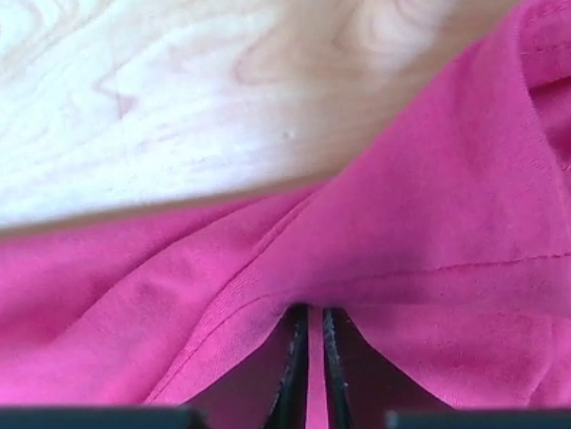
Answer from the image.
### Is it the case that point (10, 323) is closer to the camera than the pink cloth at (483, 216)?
No.

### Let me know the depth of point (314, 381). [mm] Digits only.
142

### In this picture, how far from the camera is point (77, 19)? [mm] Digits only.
130

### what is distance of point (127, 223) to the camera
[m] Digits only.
0.143

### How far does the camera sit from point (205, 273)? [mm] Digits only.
138

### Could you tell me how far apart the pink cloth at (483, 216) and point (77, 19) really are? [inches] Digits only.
4.1

